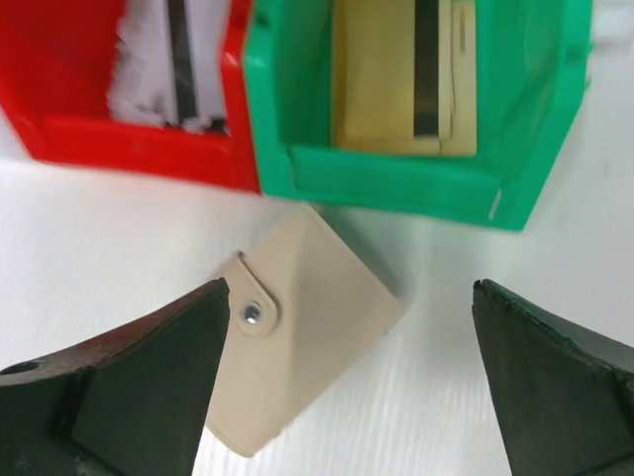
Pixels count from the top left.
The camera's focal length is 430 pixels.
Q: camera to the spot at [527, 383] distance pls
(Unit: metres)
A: Depth: 0.098 m.
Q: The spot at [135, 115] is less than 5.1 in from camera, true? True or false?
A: False.
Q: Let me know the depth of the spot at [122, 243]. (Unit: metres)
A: That's 0.246 m.
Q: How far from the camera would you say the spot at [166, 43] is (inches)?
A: The spot at [166, 43] sits about 9.6 in away.
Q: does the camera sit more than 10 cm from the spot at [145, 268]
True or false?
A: True.
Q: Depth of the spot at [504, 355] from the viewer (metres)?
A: Depth: 0.113 m.
